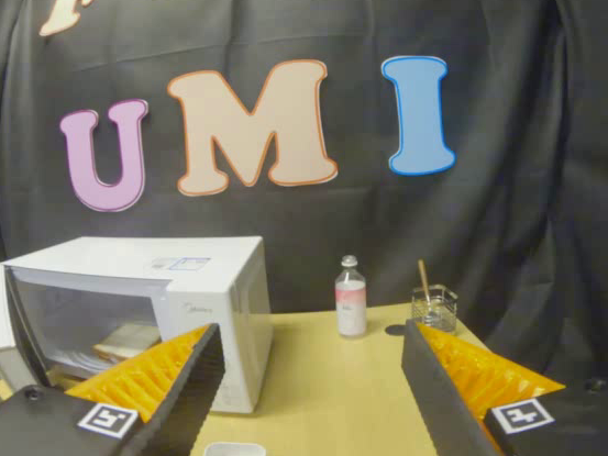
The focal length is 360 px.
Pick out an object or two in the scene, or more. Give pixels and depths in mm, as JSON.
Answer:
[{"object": "small bottle", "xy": [352, 298], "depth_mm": 672}, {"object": "table", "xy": [343, 430], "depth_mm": 421}, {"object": "microwave", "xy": [179, 276], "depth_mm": 435}, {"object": "stick", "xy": [423, 276], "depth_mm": 702}]

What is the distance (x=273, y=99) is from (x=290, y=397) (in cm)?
65.9

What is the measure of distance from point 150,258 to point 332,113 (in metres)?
0.494

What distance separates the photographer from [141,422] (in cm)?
7.5

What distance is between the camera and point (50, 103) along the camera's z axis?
0.744 meters

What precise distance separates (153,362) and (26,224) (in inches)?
41.08

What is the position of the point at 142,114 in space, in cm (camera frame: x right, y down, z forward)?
(-38.7, -29.2, 73.3)

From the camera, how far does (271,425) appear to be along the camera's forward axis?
43.9cm

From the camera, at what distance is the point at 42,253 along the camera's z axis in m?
0.517

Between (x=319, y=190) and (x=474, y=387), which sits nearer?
(x=474, y=387)

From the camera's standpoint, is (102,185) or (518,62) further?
(102,185)

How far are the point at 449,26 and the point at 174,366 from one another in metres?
0.888

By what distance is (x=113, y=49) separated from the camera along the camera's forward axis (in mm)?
709

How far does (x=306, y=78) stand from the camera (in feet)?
2.298

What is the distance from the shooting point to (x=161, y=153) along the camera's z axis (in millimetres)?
753

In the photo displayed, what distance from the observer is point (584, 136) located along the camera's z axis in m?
0.632

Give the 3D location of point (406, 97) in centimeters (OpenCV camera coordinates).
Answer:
(22.4, -32.0, 69.8)

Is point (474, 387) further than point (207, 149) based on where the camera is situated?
No
